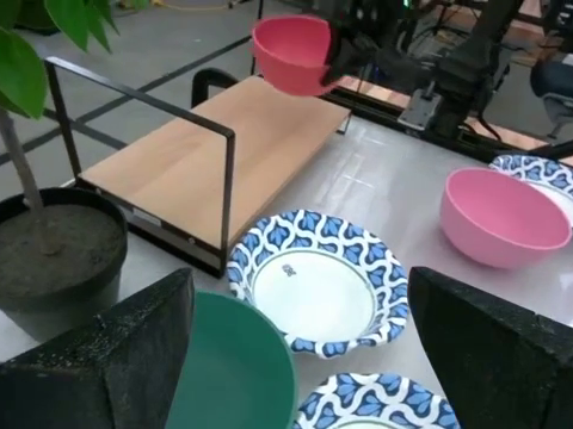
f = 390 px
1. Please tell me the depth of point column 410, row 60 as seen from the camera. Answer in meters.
The camera is 0.438 meters from point column 410, row 60.
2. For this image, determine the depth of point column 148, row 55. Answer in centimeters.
About 272.0 centimeters from the camera.
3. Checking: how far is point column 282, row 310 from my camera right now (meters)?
0.404 meters from the camera.
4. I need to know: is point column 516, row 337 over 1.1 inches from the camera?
yep
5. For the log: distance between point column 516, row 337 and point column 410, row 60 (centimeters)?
42.8 centimeters
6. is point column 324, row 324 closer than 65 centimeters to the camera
yep
